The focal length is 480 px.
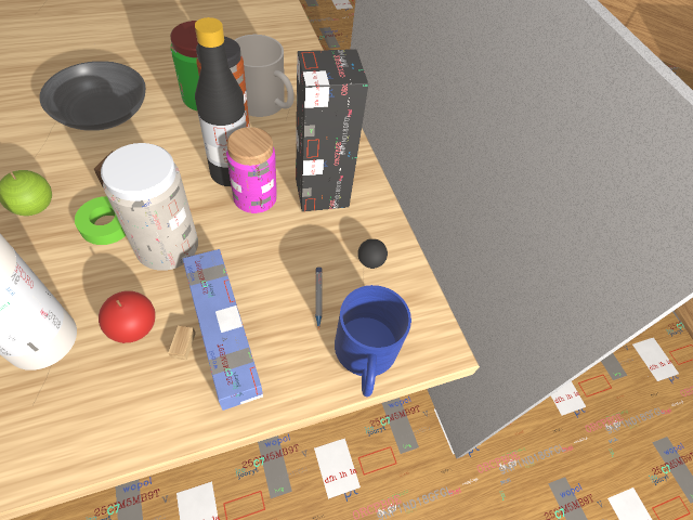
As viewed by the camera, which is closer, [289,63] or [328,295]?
[328,295]

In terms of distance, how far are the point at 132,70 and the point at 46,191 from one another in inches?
10.25

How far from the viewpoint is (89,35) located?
86.8 cm

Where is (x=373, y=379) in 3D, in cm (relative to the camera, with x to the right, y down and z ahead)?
(2.8, 12.4, 49.9)

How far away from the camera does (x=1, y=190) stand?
1.983ft

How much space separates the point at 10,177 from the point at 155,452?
0.395m

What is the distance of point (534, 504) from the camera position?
1375 mm

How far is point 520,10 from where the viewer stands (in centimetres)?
76.2

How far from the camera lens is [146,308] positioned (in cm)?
54.2

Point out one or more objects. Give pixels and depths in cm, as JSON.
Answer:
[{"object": "bottle", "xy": [217, 98], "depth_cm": 58.2}, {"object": "bowl", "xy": [93, 95], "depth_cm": 77.8}, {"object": "mug", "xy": [265, 77], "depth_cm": 73.6}, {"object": "ball", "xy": [373, 254], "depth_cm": 62.2}]

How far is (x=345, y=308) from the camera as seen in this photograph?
54.9 centimetres

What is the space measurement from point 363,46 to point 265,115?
29.68 inches

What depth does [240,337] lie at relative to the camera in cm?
54.0

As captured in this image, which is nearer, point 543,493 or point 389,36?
point 389,36

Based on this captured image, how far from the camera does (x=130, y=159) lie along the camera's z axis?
20.39 inches

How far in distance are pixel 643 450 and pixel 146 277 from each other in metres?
1.572

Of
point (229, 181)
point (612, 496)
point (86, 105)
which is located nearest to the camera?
point (229, 181)

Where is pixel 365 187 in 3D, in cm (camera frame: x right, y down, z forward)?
(2.9, -10.9, 73.1)
